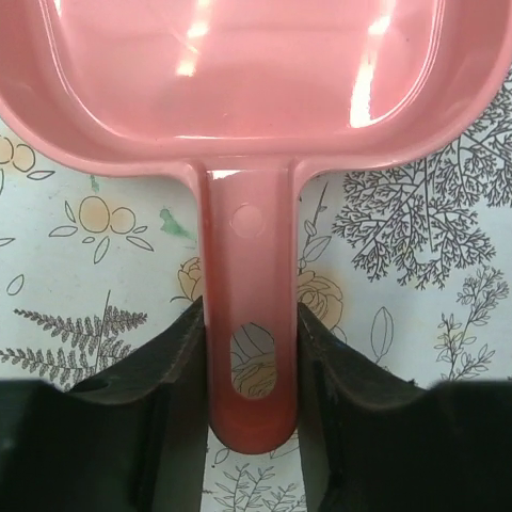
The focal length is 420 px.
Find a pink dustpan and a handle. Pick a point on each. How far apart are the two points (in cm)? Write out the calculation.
Pink dustpan: at (238, 98), depth: about 13.1 cm
Handle: at (248, 207), depth: about 11.4 cm
Gap in the image plane: about 3.7 cm
Depth gap = 13.1 - 11.4 = 1.7 cm
Total distance = sqrt(gap in the image plane^2 + depth gap^2) = sqrt(3.7^2 + 1.7^2) = 4.1 cm
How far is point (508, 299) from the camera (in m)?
0.15
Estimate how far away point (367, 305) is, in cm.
15.4
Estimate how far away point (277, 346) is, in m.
0.12
